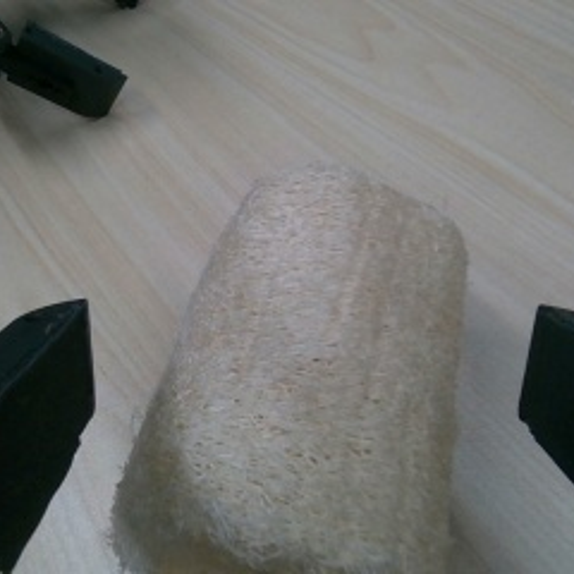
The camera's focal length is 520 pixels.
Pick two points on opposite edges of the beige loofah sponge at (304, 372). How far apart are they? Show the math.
True size ≈ 5.6 cm
Edges: (168, 365), (454, 380)
Apparent size = √((454 - 168)² + (380 - 365)²) = 286 px
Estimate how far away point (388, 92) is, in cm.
20.5
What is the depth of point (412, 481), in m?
0.083
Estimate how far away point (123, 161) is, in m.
0.207
